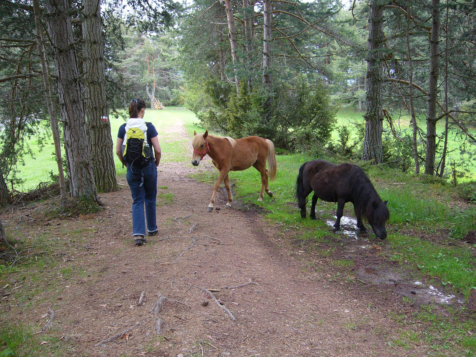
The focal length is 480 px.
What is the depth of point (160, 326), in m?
3.486
